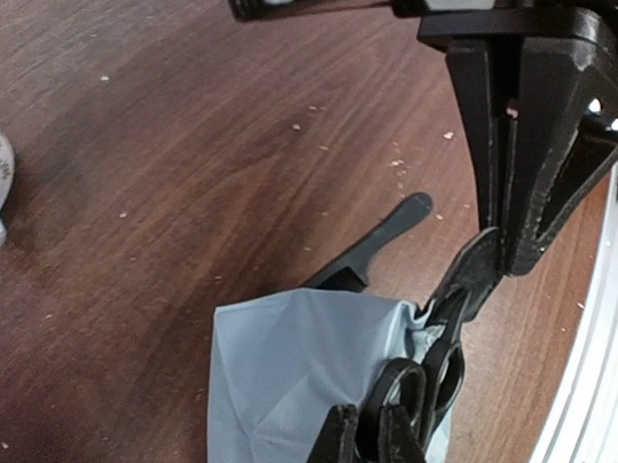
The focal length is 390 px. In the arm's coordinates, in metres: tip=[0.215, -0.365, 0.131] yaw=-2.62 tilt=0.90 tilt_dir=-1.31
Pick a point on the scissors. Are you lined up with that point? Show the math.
Scissors: pixel (427, 386)
Spot straight below the gripper: (366, 423)
Error right in the picture ≈ 0.022 m
Error up in the picture ≈ 0.009 m
Picture right, in the arm's axes = (cos(yaw), sin(yaw)) = (cos(-2.62), sin(-2.62)) = (-0.867, -0.498)
Picture up, in the arm's axes = (-sin(yaw), cos(yaw)) = (0.498, -0.867)
Move = error right * picture right + error up * picture up = 0.022 * (-0.867, -0.498) + 0.009 * (0.498, -0.867) = (-0.015, -0.019) m
Target = tip + move = (0.215, -0.365) + (-0.015, -0.019) = (0.200, -0.384) m
Length of the move = sqrt((-0.015)^2 + (-0.019)^2) = 0.024 m
Lined up (within 0.02 m)? 0.024 >= 0.02, so no
